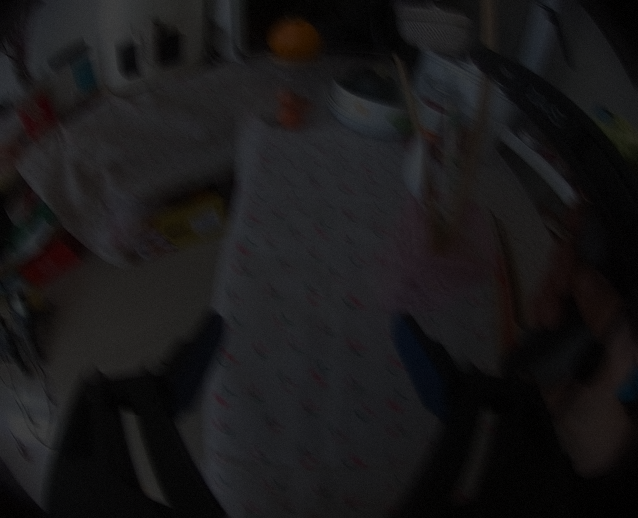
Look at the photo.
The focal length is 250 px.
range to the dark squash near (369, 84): 33.3 cm
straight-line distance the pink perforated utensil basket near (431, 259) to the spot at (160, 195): 53.2 cm
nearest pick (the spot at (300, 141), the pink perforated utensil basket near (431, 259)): The pink perforated utensil basket near (431, 259)
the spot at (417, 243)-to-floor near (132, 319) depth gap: 32.7 cm
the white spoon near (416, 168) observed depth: 14.8 cm
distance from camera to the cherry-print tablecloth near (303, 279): 24.0 cm
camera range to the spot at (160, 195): 46.3 cm
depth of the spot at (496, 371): 18.7 cm
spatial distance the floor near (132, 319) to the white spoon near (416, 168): 65.4 cm
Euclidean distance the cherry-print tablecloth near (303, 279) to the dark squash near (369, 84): 33.8 cm
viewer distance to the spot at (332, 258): 25.6 cm
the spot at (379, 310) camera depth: 22.7 cm
